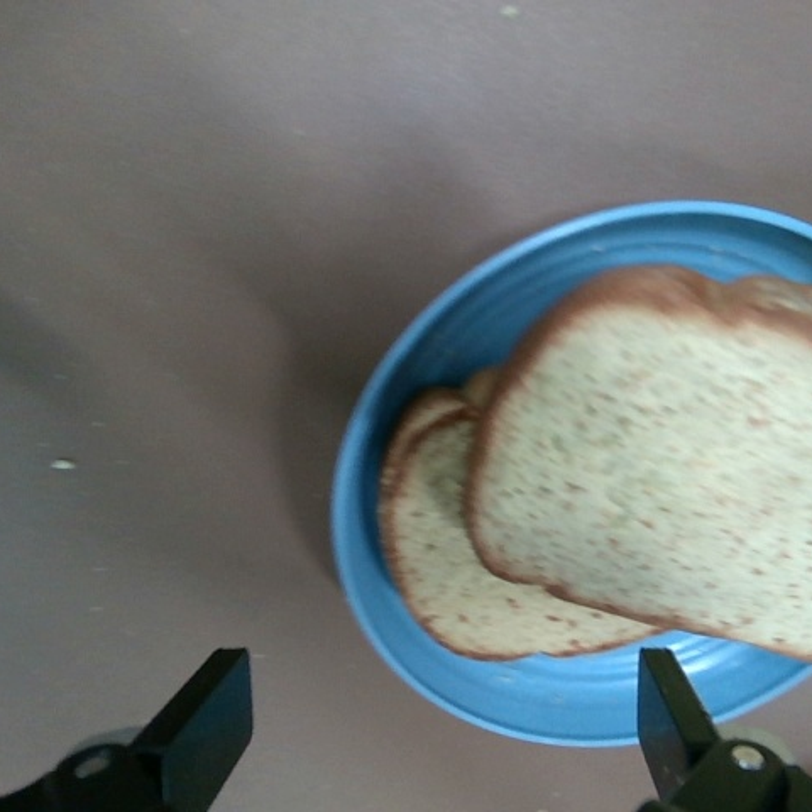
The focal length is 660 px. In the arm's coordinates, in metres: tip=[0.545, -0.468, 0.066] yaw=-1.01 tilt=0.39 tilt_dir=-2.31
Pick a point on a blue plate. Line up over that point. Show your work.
Blue plate: at (577, 701)
Spot straight below the gripper: (437, 546)
Gap right in the picture ≈ 0.050 m
Gap up in the picture ≈ -0.084 m
Picture right, in the arm's axes = (cos(yaw), sin(yaw)) = (cos(-1.01), sin(-1.01)) = (0.532, -0.847)
Picture up, in the arm's axes = (-sin(yaw), cos(yaw)) = (0.847, 0.532)
Move = gap right × picture right + gap up × picture up = 0.050 × (0.532, -0.847) + (-0.084) × (0.847, 0.532) = (-0.045, -0.087) m
New position = tip + move = (0.545, -0.468) + (-0.045, -0.087) = (0.500, -0.555) m
Length of the move = √((-0.045)² + (-0.087)²) = 0.098 m
Lined up before moving (within 0.02 m)? 0.098 ≥ 0.02, so no
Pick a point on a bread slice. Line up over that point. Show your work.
Bread slice: at (750, 460)
Spot straight below the gripper: (437, 546)
Gap right in the picture ≈ 0.073 m
Gap up in the picture ≈ 0.050 m
Picture right, in the arm's axes = (cos(yaw), sin(yaw)) = (cos(-1.01), sin(-1.01)) = (0.532, -0.847)
Picture up, in the arm's axes = (-sin(yaw), cos(yaw)) = (0.847, 0.532)
Move = gap right × picture right + gap up × picture up = 0.073 × (0.532, -0.847) + 0.050 × (0.847, 0.532) = (0.081, -0.035) m
New position = tip + move = (0.545, -0.468) + (0.081, -0.035) = (0.626, -0.503) m
Length of the move = √(0.081² + (-0.035)²) = 0.088 m
Lined up before moving (within 0.02 m)? 0.088 ≥ 0.02, so no
